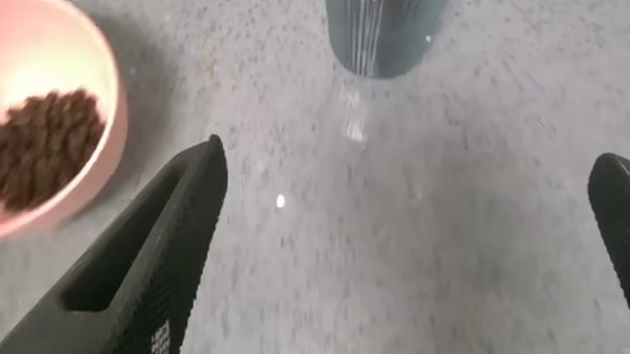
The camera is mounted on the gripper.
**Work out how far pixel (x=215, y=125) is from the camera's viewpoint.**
0.351 metres

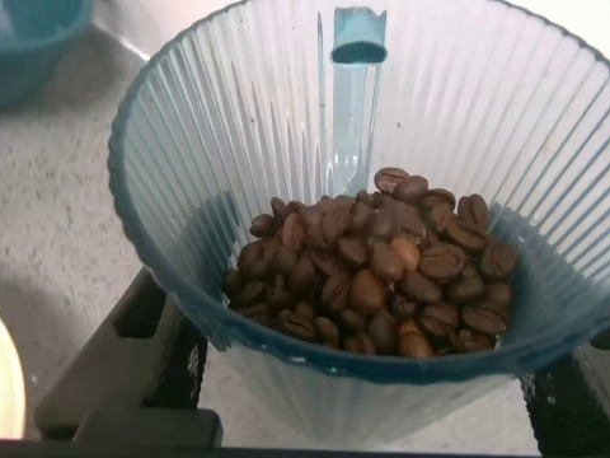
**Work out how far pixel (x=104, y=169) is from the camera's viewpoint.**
0.299 metres

